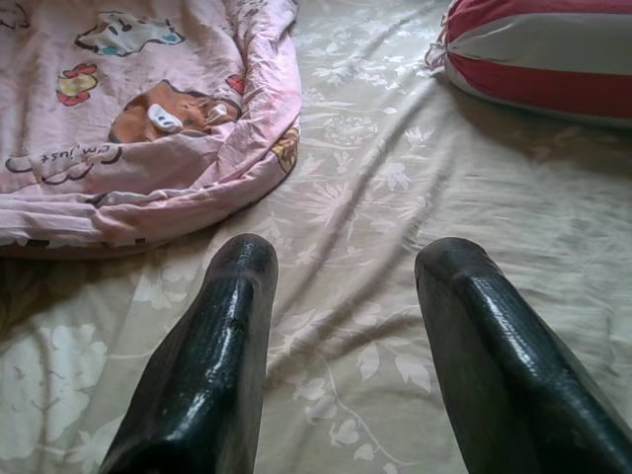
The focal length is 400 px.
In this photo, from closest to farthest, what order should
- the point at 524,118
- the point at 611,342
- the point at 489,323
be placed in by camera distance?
the point at 489,323 → the point at 611,342 → the point at 524,118

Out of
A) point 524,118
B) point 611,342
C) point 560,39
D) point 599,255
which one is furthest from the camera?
point 524,118

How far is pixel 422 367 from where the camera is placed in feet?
1.206

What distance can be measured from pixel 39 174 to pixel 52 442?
11.62 inches

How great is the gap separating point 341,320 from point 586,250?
1.037ft

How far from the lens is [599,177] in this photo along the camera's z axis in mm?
560

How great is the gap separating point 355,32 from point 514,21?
37.6cm

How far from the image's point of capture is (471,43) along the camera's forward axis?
0.614 meters

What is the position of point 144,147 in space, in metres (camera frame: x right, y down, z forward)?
(-0.208, -0.105, 0.471)

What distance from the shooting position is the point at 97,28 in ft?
2.519

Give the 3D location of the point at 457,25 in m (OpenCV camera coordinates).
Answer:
(0.226, -0.340, 0.631)

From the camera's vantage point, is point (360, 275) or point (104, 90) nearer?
point (360, 275)

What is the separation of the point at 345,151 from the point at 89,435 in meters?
0.450

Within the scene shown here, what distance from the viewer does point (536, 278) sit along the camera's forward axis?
437 mm

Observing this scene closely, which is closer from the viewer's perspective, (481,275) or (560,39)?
(481,275)

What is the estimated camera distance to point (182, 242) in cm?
45.1

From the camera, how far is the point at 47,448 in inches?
12.19

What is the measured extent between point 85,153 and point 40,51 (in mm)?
357

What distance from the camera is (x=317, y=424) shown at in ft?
1.093

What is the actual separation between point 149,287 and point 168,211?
0.084 meters

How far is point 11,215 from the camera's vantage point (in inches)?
13.91

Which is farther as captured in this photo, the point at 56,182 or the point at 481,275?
the point at 56,182

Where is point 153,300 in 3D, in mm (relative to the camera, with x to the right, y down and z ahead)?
(-167, 67, 400)
